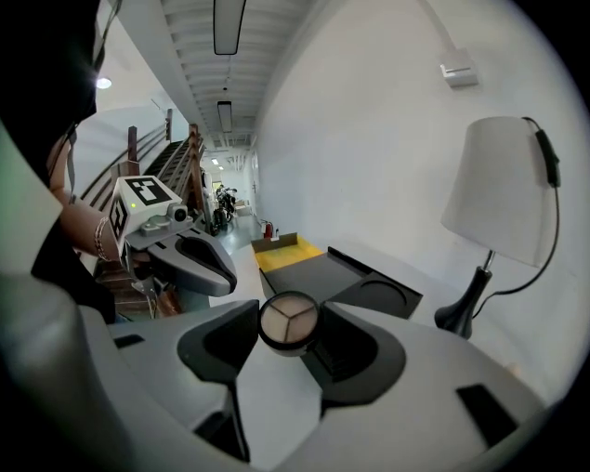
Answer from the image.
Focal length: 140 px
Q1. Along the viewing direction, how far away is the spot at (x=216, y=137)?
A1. Around 3.12 m.

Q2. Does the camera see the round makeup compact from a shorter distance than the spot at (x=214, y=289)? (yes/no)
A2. Yes.

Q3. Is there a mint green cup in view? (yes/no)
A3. No.

